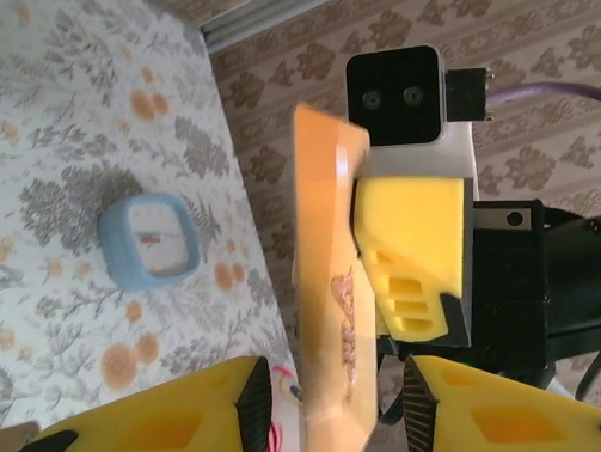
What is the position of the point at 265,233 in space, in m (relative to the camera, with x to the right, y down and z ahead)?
(-0.060, 0.013, 0.826)

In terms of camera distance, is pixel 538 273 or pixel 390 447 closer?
pixel 538 273

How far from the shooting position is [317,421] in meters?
0.103

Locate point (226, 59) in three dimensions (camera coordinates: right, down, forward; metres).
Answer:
(-0.134, -0.305, 0.846)

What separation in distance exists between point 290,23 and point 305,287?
2.583 feet

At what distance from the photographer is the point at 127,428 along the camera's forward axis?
68mm

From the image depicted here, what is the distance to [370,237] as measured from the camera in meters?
0.115

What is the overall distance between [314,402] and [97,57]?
0.524 m

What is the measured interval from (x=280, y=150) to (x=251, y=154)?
0.055 metres

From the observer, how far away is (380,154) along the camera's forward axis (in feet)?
0.655

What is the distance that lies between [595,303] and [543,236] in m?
0.081

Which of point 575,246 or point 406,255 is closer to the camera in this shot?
point 406,255

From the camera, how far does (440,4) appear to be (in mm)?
708

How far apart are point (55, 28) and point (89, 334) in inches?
11.99

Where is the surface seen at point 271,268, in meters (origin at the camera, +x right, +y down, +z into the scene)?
(-0.049, 0.073, 0.819)

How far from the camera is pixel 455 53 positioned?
2.307ft

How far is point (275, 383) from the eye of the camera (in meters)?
0.565

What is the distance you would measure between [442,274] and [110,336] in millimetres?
386

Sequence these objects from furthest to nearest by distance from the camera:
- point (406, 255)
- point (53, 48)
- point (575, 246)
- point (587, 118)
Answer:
point (587, 118)
point (53, 48)
point (575, 246)
point (406, 255)

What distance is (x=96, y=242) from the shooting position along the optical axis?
0.445m

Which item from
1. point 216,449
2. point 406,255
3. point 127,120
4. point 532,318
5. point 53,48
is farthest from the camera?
point 127,120

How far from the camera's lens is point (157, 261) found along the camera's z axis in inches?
18.15

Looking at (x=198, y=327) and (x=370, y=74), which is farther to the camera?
(x=198, y=327)
